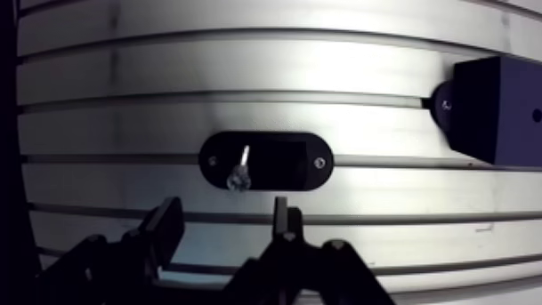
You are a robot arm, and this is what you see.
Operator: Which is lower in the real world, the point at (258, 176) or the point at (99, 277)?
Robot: It's the point at (258, 176).
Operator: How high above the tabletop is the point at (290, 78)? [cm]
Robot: Its height is 0.0 cm.
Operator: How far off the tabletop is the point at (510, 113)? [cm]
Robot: Its height is 7.0 cm.
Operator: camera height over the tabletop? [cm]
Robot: It's 26.5 cm up.
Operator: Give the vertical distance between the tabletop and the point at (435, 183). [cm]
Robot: It's 0.0 cm up.
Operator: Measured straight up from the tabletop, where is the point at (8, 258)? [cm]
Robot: Its height is 3.4 cm.
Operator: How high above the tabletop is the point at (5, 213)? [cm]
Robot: Its height is 2.2 cm.
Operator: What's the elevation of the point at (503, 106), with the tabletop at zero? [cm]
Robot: Its height is 7.0 cm.
